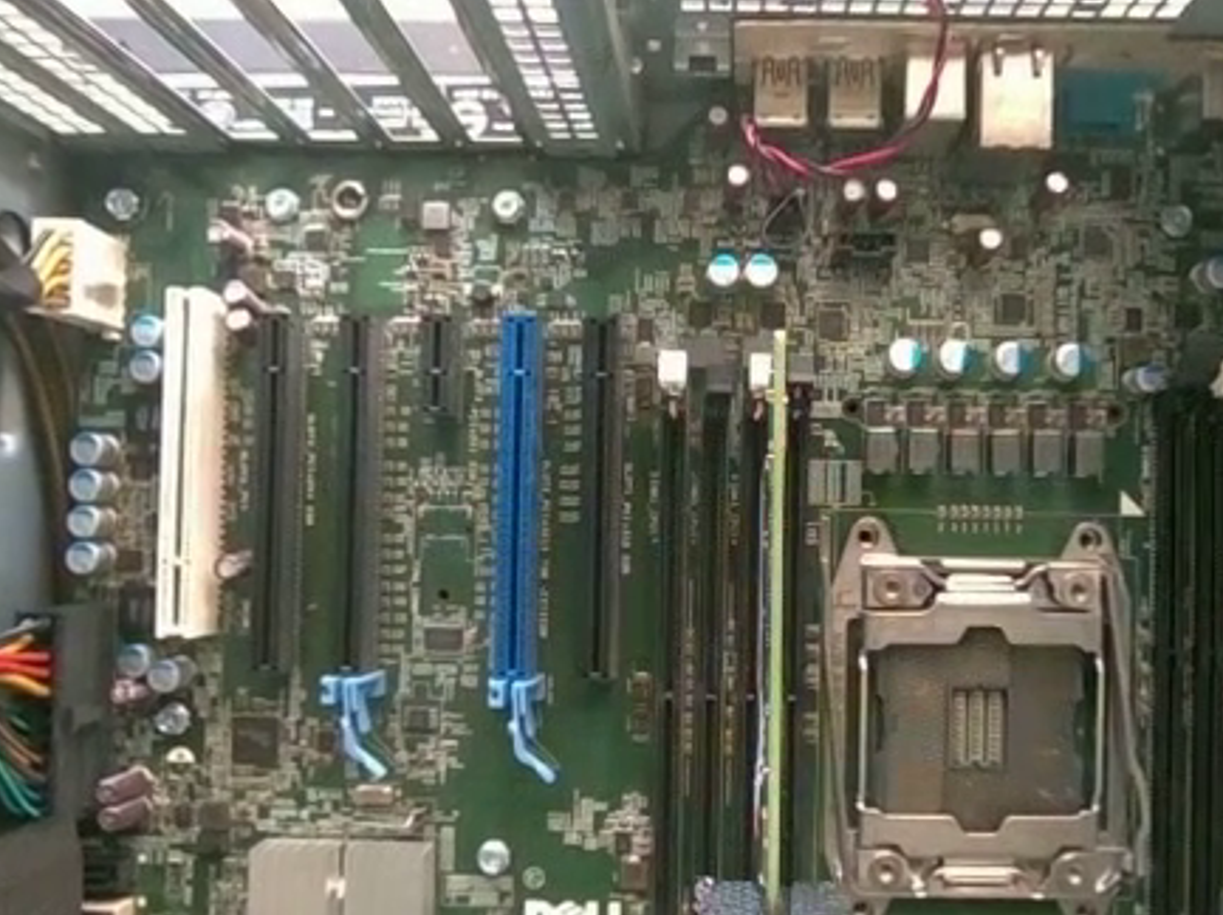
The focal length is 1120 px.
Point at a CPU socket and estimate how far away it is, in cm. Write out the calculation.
Pixel: (984, 775)
Opposite edges: (979, 896), (988, 560)
Size in pixels = √((988 − 979)² + (896 − 560)²) = 336 px
Real size ≈ 8.3 cm
Depth = focal length × real size / size in pixels = 1120 × 8.3 / 336 = 27.7 cm
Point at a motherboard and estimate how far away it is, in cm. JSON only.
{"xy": [608, 540], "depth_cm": 27.9}
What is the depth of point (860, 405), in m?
0.283
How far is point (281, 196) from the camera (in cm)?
28.5
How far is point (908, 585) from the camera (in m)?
0.277
